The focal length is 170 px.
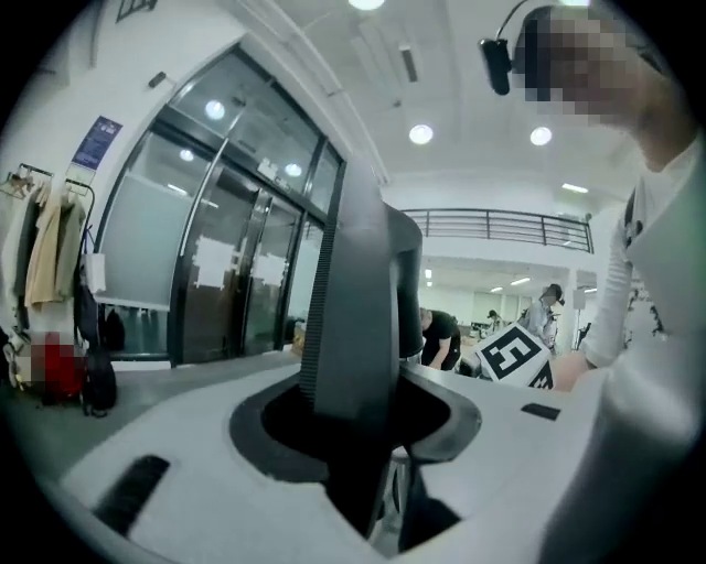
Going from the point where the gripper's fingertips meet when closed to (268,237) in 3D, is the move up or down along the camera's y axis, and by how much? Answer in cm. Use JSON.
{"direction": "up", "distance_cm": 70.7}

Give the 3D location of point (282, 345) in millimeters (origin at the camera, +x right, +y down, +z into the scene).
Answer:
(-1296, 1236, 2781)

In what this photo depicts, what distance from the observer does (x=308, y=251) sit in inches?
132.82

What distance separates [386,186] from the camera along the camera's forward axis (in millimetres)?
5139

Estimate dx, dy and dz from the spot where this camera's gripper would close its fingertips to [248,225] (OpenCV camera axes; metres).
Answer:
(-1.543, -0.824, 2.026)

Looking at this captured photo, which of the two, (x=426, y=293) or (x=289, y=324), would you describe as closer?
(x=289, y=324)

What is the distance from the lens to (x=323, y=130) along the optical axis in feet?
10.26

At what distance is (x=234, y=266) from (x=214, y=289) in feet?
1.36

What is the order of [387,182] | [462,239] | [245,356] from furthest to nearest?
[387,182] → [462,239] → [245,356]

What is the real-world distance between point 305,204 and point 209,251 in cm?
192.6

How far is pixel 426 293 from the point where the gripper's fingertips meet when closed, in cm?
839.5

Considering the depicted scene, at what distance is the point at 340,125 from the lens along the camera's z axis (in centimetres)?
314.2

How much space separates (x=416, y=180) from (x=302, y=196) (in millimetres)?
3723

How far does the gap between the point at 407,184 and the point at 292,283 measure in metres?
4.54

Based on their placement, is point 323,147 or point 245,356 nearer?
point 245,356

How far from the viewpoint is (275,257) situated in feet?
8.58

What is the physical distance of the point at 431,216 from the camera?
415.2cm

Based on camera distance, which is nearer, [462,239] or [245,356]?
[245,356]

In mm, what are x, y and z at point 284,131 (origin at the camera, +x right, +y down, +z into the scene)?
(-1308, -2747, 2375)

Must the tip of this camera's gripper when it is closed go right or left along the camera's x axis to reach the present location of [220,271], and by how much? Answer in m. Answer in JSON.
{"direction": "left", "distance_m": 1.753}

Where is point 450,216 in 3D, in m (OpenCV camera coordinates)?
(2.539, -1.622, 3.878)

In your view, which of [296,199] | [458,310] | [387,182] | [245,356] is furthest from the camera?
[458,310]

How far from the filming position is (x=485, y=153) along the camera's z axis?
2881mm

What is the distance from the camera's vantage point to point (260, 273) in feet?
7.85

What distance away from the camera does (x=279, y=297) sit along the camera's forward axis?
2774mm

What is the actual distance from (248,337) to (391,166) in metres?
5.73

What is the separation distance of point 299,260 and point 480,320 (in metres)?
7.79
